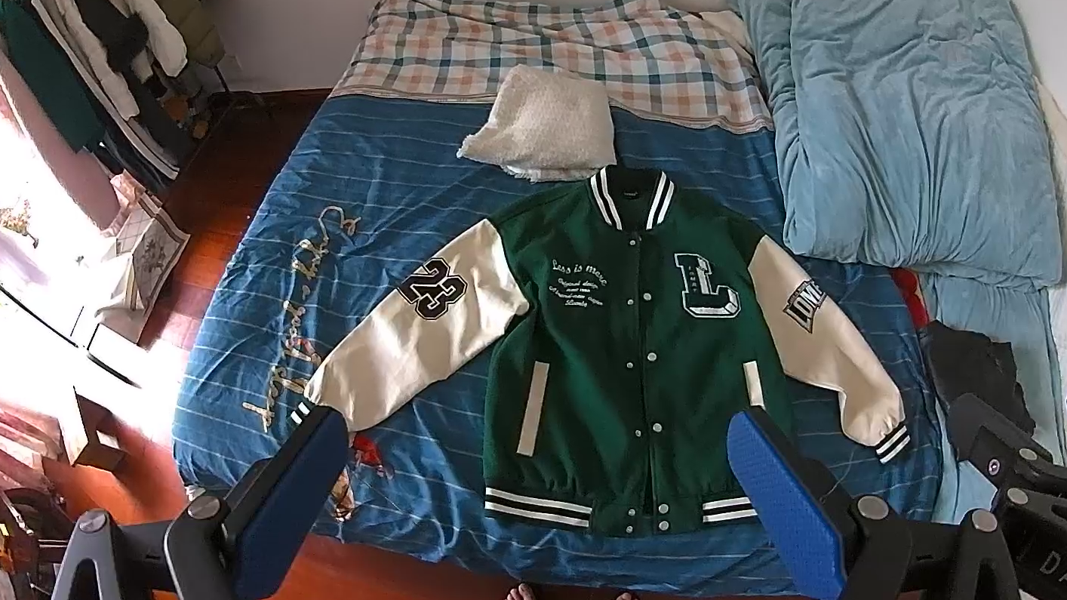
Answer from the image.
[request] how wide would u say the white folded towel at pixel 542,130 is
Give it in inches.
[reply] I'd put it at 10.2 in.
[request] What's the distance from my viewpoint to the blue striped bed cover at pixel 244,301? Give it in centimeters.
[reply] I'd estimate 75.0 cm.
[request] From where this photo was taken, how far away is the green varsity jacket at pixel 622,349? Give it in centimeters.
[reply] Depth: 70.7 cm.
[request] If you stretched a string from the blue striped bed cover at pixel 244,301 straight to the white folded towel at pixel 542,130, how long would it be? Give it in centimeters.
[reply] approx 66.4 cm
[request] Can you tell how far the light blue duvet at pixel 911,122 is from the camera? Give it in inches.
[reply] That's 27.3 in.
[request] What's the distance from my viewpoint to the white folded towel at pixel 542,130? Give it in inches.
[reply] Estimated at 34.2 in.
